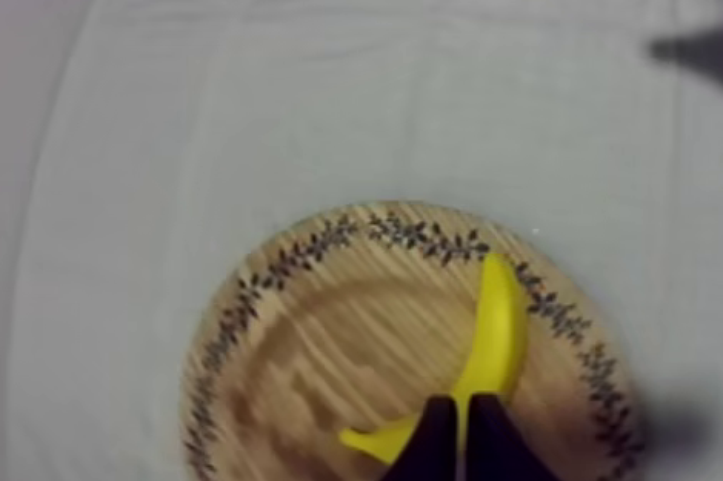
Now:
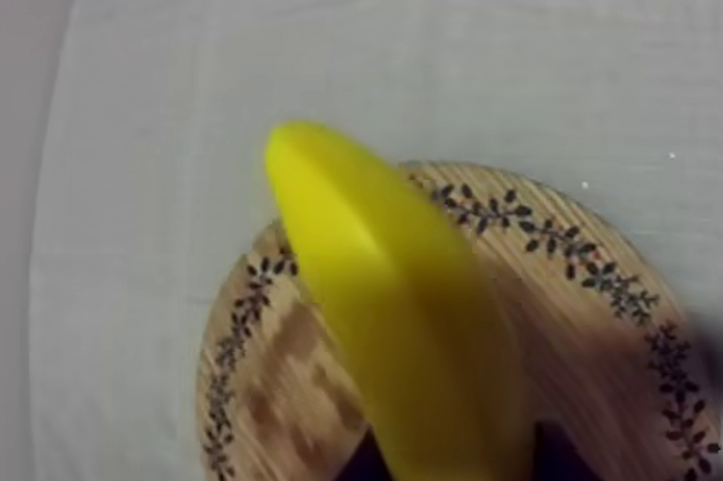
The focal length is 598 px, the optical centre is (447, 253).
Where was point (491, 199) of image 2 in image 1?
[457, 236]
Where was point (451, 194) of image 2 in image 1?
[423, 230]
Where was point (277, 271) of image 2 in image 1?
[265, 286]
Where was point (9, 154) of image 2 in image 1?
[15, 157]
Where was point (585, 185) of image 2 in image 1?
[536, 231]
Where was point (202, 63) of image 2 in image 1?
[211, 99]
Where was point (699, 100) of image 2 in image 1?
[636, 167]
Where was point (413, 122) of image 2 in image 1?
[397, 169]
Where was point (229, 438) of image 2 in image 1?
[211, 436]
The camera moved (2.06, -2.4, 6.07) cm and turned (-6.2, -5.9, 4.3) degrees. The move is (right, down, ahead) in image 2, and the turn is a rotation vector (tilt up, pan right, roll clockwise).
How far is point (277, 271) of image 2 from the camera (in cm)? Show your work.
Same point in image 1: (265, 286)
Lens distortion: small
With the camera's turn undone = (265, 286) rotated by (6.2, 5.9, -4.3) degrees = (331, 232)
Parallax in x = 331 − 277 = 54 px
Pixels from centre = 331 − 447 = -116 px
Depth = (focal length × move right − pixels from centre × move ahead) / parallax = (598 × 2.06 − (-116) × 6.07) / 54 = (1231.88 − (-704.12)) / 54 = 1936 / 54 = 35.9 cm
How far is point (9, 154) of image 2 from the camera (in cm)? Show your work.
Same point in image 1: (15, 157)
Lens distortion: too large to triangulate
Depth ≈ 43.0 cm
